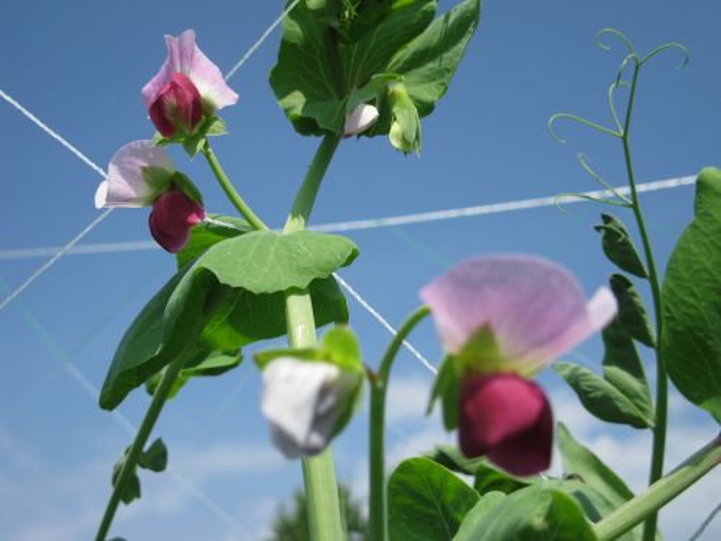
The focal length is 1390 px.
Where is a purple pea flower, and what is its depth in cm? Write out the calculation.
Pixel: (511, 348)
Edge pixels: (502, 466), (516, 256)
Size in the image = sqrt((516 - 502)^2 + (466 - 256)^2) = 210 px
True size ≈ 3.1 cm
Distance = focal length * true size / size in the image = 1390 * 3.1 / 210 = 20.5 cm
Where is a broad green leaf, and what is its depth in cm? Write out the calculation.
Pixel: (157, 335)
Edge pixels: (101, 406), (208, 273)
Size in the image = sqrt((208 - 101)^2 + (406 - 273)^2) = 171 px
True size ≈ 4.7 cm
Distance = focal length * true size / size in the image = 1390 * 4.7 / 171 = 38.2 cm
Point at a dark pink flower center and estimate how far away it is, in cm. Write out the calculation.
Pixel: (506, 423)
Edge pixels: (466, 378), (547, 468)
Size in the image = sqrt((547 - 466)^2 + (468 - 378)^2) = 121 px
True size ≈ 1.8 cm
Distance = focal length * true size / size in the image = 1390 * 1.8 / 121 = 20.7 cm
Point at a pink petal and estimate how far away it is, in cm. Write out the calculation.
Pixel: (514, 308)
Edge pixels: (421, 295), (609, 319)
Size in the image = sqrt((609 - 421)^2 + (319 - 295)^2) = 190 px
True size ≈ 2.8 cm
Distance = focal length * true size / size in the image = 1390 * 2.8 / 190 = 20.5 cm
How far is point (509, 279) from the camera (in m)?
0.203
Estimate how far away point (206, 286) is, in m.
0.367
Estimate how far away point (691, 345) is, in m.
0.285
